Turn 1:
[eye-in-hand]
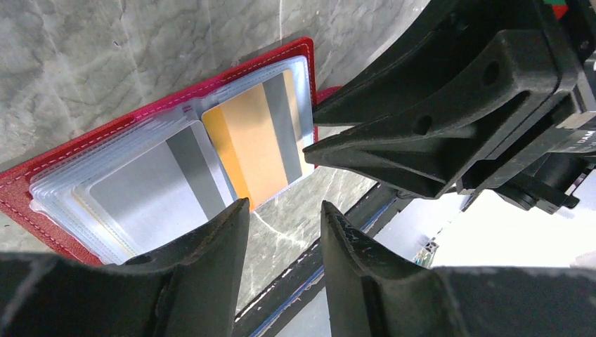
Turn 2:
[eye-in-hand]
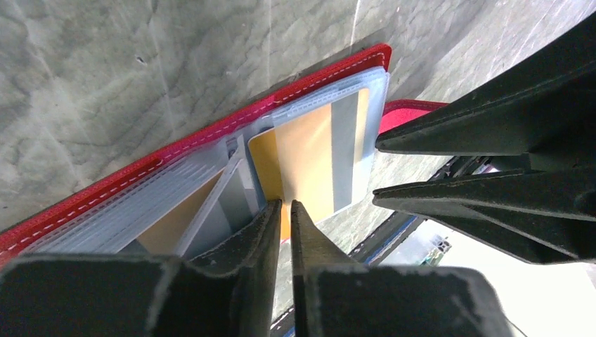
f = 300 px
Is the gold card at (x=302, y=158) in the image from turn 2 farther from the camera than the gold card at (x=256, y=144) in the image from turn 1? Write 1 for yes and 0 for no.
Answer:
0
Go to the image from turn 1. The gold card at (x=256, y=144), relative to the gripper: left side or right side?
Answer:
left
